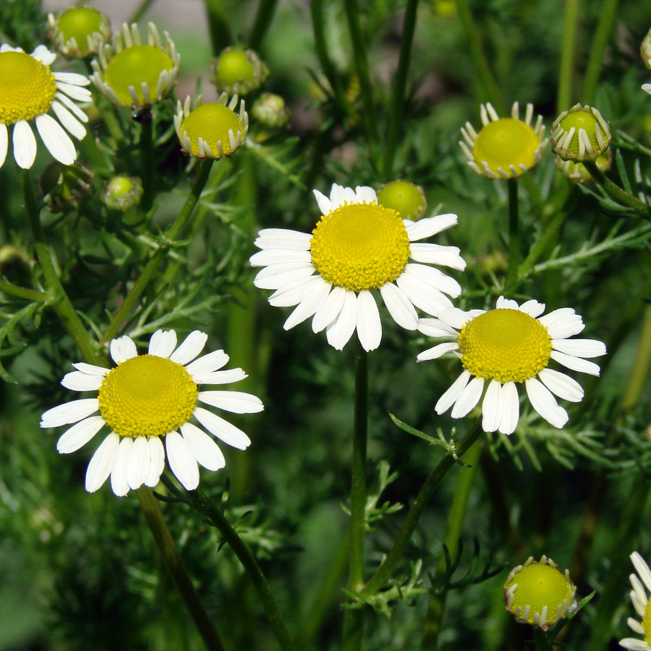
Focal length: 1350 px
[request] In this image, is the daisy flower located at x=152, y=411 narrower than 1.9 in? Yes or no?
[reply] Yes
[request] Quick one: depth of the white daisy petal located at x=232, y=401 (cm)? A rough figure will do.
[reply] 12 cm
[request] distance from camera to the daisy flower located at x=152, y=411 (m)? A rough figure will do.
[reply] 0.12 m
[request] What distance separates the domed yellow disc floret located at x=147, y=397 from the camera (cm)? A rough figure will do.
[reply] 12 cm
